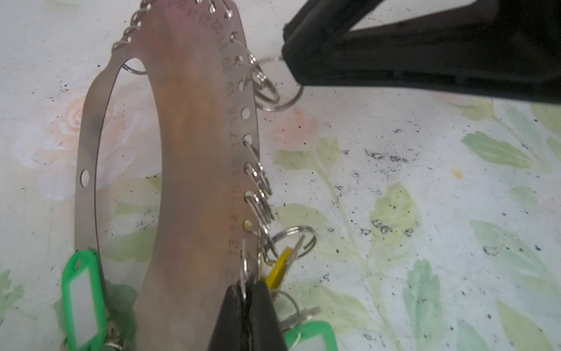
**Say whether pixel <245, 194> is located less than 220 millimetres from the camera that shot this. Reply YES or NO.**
YES

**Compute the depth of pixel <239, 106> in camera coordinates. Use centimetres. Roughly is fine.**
Pixel <239, 106> sits about 10 centimetres away.

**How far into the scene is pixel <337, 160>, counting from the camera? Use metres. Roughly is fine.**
I'd estimate 0.21 metres.

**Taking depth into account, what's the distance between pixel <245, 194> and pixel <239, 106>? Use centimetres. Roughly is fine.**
It's about 3 centimetres.

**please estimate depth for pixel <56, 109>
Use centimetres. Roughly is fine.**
Approximately 19 centimetres.

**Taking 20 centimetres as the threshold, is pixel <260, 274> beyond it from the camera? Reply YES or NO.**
NO

